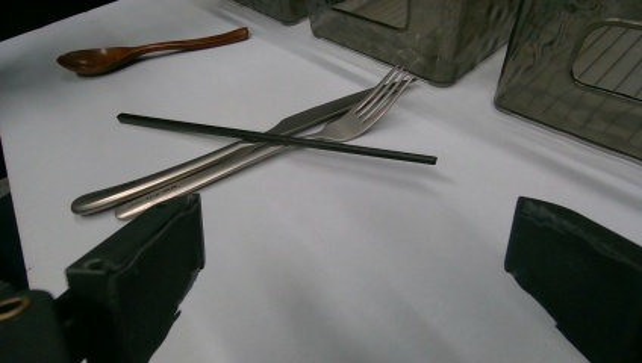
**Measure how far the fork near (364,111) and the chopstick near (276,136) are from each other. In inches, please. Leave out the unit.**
2.3

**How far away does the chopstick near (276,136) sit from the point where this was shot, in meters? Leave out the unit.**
0.204

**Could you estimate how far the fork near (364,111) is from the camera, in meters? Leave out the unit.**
0.213

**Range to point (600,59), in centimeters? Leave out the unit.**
20.5

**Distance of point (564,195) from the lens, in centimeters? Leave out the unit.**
15.4

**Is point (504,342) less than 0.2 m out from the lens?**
Yes

